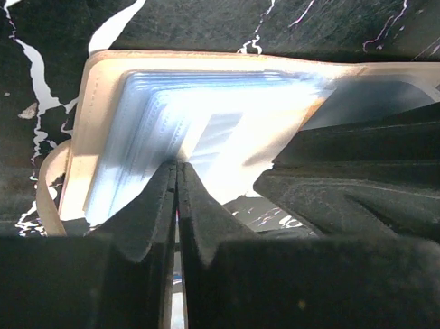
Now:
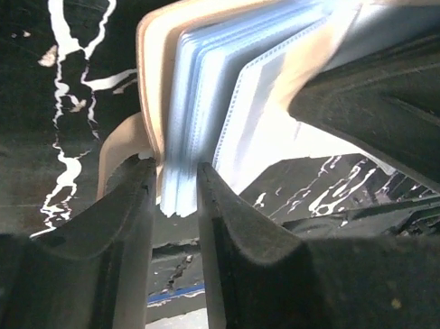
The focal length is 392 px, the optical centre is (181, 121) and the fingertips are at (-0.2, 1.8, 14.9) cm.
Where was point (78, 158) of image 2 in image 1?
[54, 187]
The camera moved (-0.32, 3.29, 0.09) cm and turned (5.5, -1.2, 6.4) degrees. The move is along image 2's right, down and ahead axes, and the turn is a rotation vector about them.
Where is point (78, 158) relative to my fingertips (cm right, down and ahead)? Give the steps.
Match in image 1: (54, 187)
Lens distortion: small
Without the rotation = (54, 187) rotated by (-5.5, 1.2, -6.4) degrees = (71, 239)
Shift in y = 239 - 158 = 81 px
Pixels from centre = 239 - 121 = 118 px
Depth = (focal length * move down - pixels from centre * move ahead) / shift = (392 * 3.29 - 118 * 0.09) / 81 = (1289.68 - 10.62) / 81 = 1279.06 / 81 = 15.8 cm
Right of the camera = (x - centre x) * depth / focal length = (78 - 181) * 15.8 / 392 = -4.2 cm
Down from the camera = (y - centre y) * depth / focal length = (158 - 121) * 15.8 / 392 = 1.5 cm
From the fingertips = (right, down, depth) - fingertips = (-4.2, 1.5, 15.8) - (-0.2, 1.8, 14.9) = (-4.0, -0.3, 0.9) cm
Between the fingers? maybe
